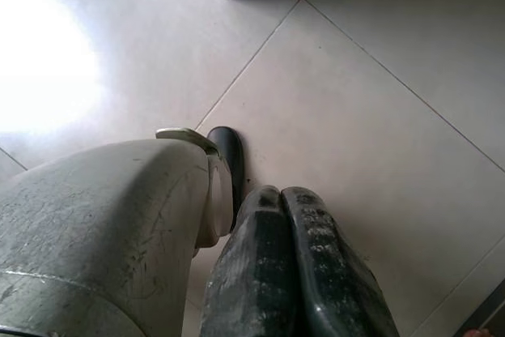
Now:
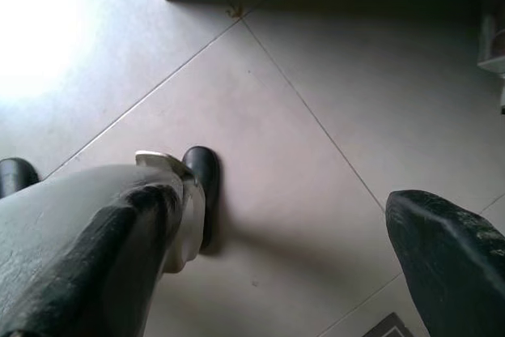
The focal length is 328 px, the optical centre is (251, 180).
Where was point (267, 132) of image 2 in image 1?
[349, 102]
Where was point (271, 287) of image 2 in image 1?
[384, 257]
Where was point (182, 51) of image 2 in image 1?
[251, 42]
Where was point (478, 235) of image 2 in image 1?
on the gripper
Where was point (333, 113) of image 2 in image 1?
[412, 68]
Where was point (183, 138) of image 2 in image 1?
[268, 126]
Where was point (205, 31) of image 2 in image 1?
[270, 17]
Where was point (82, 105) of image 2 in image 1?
[167, 116]
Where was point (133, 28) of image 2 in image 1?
[202, 31]
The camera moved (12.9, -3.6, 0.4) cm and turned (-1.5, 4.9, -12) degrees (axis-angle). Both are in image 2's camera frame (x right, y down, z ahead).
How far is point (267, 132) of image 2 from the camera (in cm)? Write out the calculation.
In image 1: (349, 102)
Lens distortion: small
Corrected for the turn = (349, 102) rotated by (1.5, -4.9, 12) degrees = (334, 114)
Shift in x = 334 - 267 = 67 px
Pixels from centre = 334 - 251 = 83 px
Depth = (focal length × move right - pixels from centre × move ahead) / shift = (328 × 12.9 - 83 × 0.4) / 67 = (4231.2 - 33.2) / 67 = 4198 / 67 = 62.7 cm
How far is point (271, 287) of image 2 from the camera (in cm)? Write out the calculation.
In image 1: (384, 257)
Lens distortion: small
Corrected for the turn = (384, 257) rotated by (1.5, -4.9, 12) degrees = (335, 268)
Shift in x = 335 - 271 = 64 px
Pixels from centre = 335 - 251 = 84 px
Depth = (focal length × move right - pixels from centre × move ahead) / shift = (328 × 12.9 - 84 × 0.4) / 64 = (4231.2 - 33.6) / 64 = 4197.6 / 64 = 65.6 cm
